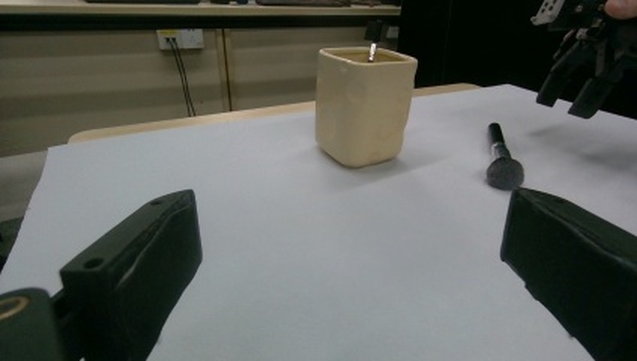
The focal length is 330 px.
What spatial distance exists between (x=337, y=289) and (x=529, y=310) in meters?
0.121

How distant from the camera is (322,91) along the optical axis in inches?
13.31

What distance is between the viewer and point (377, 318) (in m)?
0.193

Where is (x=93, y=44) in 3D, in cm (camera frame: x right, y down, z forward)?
(-80.8, -48.7, 115.8)

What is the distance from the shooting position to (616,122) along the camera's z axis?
0.513 metres

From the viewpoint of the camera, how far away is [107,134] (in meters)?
0.449

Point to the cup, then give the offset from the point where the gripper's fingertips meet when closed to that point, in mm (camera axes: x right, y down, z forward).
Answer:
(364, 106), offset (33, -77, 193)

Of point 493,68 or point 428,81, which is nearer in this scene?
point 493,68

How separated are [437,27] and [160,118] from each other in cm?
126.2

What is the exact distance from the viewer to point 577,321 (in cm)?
7.0

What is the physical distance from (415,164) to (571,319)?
0.978 feet

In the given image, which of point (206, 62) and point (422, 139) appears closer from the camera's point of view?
point (422, 139)

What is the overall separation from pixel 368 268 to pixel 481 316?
0.074 m

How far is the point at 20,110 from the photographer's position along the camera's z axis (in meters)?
1.136

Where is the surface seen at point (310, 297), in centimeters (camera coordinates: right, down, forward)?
(-0.6, 7.3, 20.4)

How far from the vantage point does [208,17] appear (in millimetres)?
993

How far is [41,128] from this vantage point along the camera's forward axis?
46.82 inches

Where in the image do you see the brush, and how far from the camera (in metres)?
(502, 160), 0.324 metres

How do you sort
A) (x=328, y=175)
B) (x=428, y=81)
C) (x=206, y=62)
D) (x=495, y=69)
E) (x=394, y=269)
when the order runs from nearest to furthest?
(x=394, y=269) < (x=328, y=175) < (x=495, y=69) < (x=206, y=62) < (x=428, y=81)
